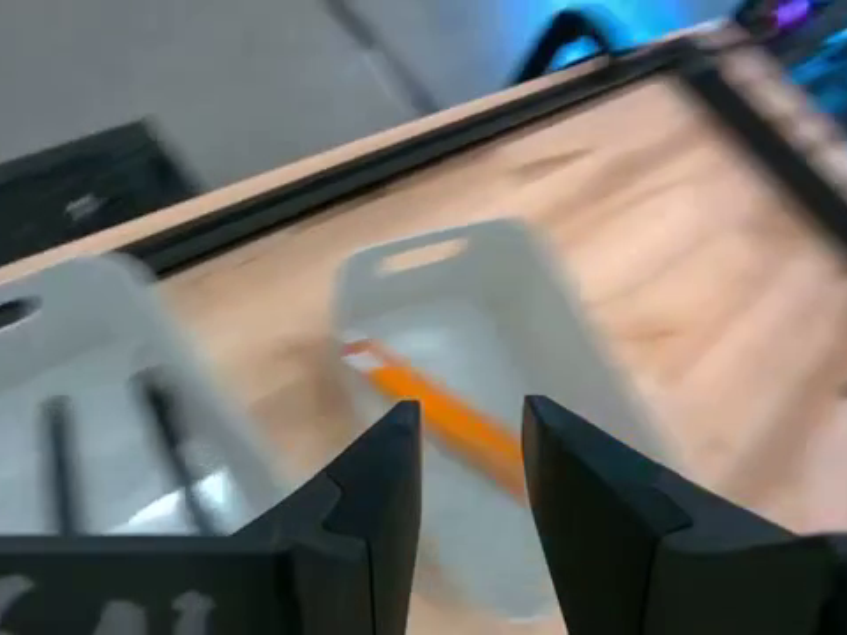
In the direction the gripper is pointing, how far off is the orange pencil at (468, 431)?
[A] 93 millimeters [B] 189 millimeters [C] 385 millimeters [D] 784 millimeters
B
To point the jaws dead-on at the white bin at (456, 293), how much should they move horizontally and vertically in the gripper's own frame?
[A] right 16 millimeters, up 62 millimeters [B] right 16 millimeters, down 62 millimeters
B
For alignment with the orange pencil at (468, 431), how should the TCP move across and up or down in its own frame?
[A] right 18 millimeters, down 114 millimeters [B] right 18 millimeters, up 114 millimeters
A
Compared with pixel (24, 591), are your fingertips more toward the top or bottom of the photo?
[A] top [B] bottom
A
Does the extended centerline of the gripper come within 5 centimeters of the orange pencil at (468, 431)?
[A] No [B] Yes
A
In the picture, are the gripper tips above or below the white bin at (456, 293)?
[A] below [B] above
A
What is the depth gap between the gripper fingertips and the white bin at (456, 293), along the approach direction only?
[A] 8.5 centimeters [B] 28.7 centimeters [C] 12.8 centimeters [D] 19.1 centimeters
B
